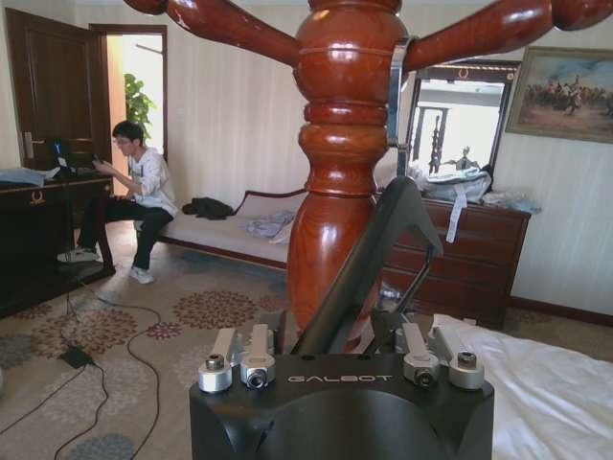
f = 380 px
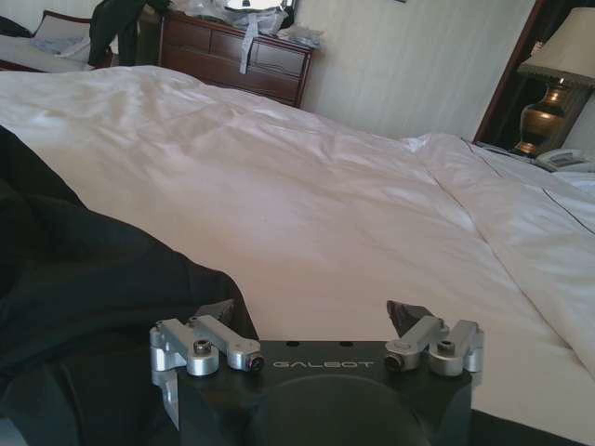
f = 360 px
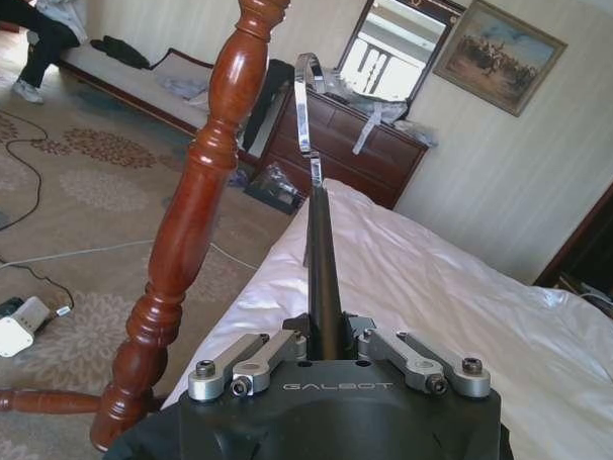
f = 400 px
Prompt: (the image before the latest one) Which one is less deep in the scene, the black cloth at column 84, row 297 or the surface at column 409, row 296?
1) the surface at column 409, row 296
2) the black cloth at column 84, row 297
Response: 2

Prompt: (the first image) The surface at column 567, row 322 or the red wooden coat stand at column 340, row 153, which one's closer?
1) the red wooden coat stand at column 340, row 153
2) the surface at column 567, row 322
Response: 1

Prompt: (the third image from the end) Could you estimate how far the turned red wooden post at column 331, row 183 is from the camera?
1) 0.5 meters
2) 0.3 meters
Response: 2

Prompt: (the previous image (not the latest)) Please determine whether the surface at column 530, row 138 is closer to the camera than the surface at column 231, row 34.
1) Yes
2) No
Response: 1

